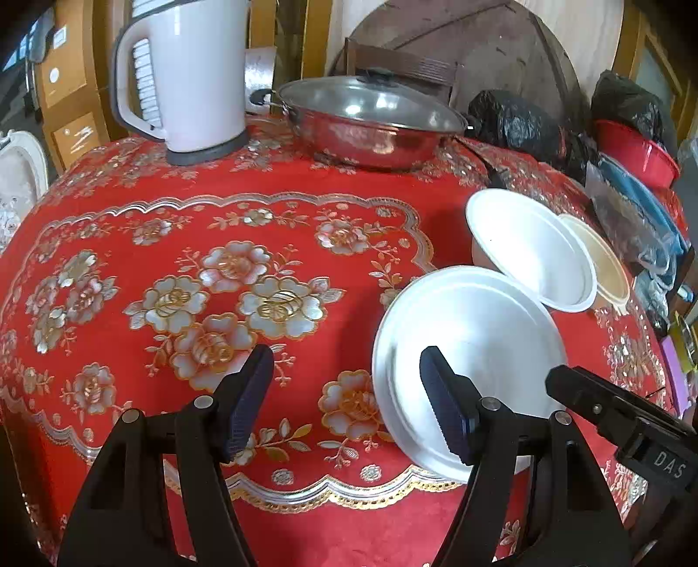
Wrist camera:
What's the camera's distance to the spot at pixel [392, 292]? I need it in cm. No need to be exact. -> I'd estimate 21 cm.
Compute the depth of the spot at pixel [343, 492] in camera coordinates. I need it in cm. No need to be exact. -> It's roughly 12 cm from the lens.
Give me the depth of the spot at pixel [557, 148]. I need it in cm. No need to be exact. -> Estimated at 56 cm.
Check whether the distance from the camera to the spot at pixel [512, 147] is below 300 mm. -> No.
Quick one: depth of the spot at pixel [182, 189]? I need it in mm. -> That's 264 mm.
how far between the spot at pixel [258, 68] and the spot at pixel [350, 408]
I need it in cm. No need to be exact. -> That's roughly 91 cm.
